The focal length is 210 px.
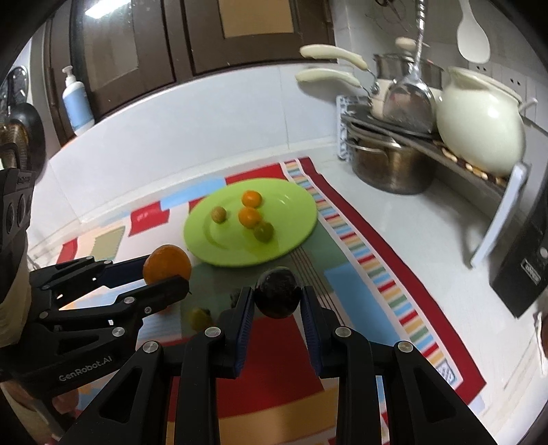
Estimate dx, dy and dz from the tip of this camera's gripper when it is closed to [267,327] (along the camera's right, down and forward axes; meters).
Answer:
(-0.011, 0.061, 0.080)

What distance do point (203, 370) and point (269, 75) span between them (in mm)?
464

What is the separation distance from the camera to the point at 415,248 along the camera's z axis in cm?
25.9

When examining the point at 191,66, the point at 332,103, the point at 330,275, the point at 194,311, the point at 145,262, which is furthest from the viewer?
the point at 332,103

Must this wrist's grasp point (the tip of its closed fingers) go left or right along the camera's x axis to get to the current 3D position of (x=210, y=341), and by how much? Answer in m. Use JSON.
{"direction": "left", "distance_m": 0.027}

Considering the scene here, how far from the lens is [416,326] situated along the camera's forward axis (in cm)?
17.9

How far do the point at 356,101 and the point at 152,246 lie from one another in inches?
20.28

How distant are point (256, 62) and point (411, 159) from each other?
0.39m

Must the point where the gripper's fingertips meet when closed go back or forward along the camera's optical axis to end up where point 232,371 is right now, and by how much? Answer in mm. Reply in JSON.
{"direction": "back", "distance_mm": 66}

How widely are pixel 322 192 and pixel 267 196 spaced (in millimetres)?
104

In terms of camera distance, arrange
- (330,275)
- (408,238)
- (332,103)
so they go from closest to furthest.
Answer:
(330,275), (408,238), (332,103)

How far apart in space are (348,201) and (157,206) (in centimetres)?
39.7

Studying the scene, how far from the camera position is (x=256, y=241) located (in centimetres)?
30.3

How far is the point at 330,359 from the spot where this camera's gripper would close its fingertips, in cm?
6.7

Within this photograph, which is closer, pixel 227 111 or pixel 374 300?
pixel 374 300

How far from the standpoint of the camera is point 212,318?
223 mm

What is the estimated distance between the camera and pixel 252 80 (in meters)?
0.34

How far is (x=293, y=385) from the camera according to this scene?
16.0cm

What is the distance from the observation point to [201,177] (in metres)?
0.42

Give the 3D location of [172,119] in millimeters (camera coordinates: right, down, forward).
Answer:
(-210, -232, 339)

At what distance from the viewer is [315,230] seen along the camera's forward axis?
1.022ft

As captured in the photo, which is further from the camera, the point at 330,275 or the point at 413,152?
the point at 413,152

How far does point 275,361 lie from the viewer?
0.592 feet

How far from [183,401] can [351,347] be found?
59mm

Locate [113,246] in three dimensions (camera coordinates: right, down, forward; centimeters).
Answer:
(-34.9, 2.4, 34.8)

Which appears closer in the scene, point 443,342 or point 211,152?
point 443,342

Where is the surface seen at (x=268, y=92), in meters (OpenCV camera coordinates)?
(-0.019, -0.295, 0.361)
